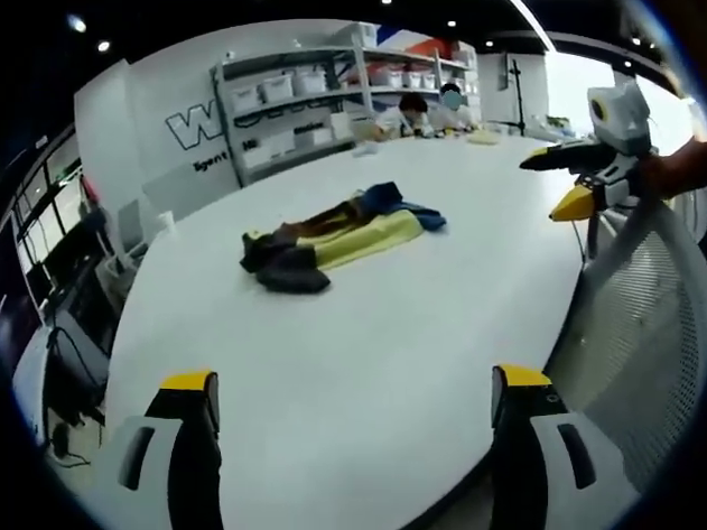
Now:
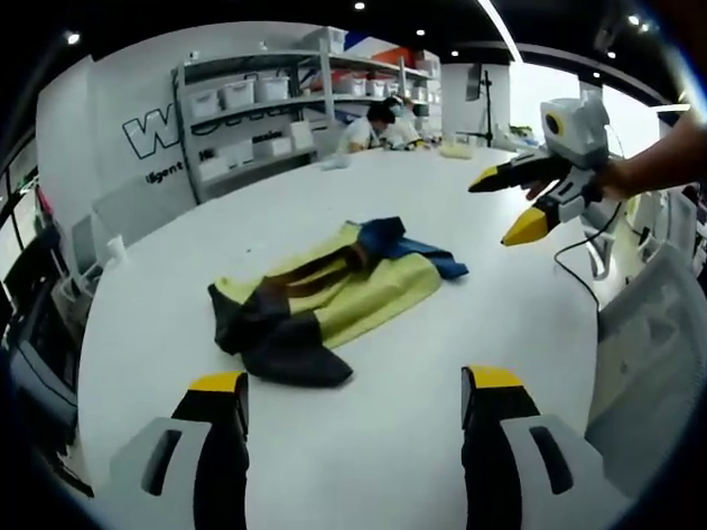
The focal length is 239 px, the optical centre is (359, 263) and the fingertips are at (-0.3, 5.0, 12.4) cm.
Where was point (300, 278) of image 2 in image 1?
[311, 226]
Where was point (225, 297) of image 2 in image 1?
[252, 239]
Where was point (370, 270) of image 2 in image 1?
[366, 222]
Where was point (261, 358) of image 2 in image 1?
[268, 272]
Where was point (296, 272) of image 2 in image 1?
[309, 222]
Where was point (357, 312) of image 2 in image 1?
[347, 247]
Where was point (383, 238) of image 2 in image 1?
[379, 198]
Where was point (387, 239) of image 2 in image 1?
[382, 199]
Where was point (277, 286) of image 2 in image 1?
[292, 228]
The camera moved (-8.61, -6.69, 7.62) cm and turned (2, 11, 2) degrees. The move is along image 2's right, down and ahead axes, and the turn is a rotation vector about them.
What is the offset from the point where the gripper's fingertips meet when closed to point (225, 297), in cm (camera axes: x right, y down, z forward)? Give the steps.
In image 1: (252, 239)
Lens distortion: too large to triangulate
Depth by eye ~ 28.7 cm
Right of the camera ~ -18.3 cm
Down from the camera ~ 4.7 cm
From the fingertips = (right, down, depth) - fingertips = (-18.3, 4.7, 28.7) - (-0.3, 5.0, 12.4) = (-18.0, -0.3, 16.3) cm
Between the fingers? no
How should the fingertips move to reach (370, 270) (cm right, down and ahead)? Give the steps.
In image 1: (366, 222)
Lens distortion: small
Corrected for the turn = (366, 222) rotated by (-2, -11, -2) degrees = (319, 231)
Disparity in x = 319 - 370 = -51 px
Pixels from centre = 319 - 359 = -40 px
Depth = (focal length * move right - pixels from centre * move ahead) / disparity = (239 * (-8.61) - (-40) * 7.62) / (-51) = (-2057.79 - (-304.8)) / (-51) = -1752.99 / (-51) = 34.4 cm
Right of the camera = (x - centre x) * depth / focal length = (370 - 359) * 34.4 / 239 = 1.6 cm
Down from the camera = (y - centre y) * depth / focal length = (270 - 263) * 34.4 / 239 = 1.0 cm
From the fingertips = (right, down, depth) - fingertips = (1.6, 1.0, 34.4) - (-0.3, 5.0, 12.4) = (1.9, -4.0, 22.0) cm
Between the fingers? no
